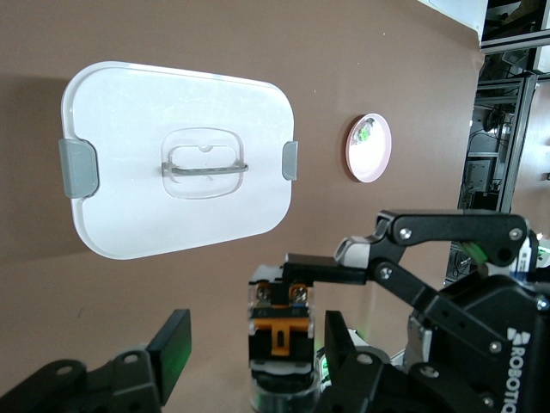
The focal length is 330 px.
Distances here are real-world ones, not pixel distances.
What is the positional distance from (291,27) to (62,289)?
25.46 inches

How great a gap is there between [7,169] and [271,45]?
49.8cm

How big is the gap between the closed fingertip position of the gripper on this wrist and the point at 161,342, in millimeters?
52

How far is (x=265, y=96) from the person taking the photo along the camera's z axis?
502 millimetres

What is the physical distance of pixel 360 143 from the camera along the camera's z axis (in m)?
0.877

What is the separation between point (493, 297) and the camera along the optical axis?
7.16 inches

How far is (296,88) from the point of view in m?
0.727

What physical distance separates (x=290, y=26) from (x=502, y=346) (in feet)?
2.259

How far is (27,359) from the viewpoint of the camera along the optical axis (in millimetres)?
508

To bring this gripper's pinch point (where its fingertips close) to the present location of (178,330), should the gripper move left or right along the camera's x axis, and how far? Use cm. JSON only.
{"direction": "left", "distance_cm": 3.1}

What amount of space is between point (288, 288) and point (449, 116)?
1.208m

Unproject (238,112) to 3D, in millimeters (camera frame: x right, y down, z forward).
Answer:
(-56, -141, 479)

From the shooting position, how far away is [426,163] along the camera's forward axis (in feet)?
3.724

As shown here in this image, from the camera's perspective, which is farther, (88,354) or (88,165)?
(88,354)

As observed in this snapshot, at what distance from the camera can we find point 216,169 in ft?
1.543

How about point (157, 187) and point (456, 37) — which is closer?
point (157, 187)

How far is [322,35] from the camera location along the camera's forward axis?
0.743m

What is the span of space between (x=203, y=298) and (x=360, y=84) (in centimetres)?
64.4

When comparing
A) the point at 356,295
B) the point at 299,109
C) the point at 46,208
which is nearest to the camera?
the point at 46,208

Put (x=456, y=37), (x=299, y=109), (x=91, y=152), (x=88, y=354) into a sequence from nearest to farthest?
(x=91, y=152) → (x=88, y=354) → (x=299, y=109) → (x=456, y=37)

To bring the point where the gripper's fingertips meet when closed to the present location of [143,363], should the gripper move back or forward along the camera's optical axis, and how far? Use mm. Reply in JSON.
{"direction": "back", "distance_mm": 55}

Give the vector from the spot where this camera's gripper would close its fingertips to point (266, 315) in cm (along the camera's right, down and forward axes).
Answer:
(0.4, -0.2, 2.7)

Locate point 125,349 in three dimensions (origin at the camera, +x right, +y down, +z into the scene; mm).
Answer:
(-276, 253, 601)

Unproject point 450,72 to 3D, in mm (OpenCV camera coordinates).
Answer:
(586, -465, 1118)

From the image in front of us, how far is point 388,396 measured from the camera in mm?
103

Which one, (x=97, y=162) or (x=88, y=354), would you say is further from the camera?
(x=88, y=354)

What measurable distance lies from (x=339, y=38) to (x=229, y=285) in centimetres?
61.9
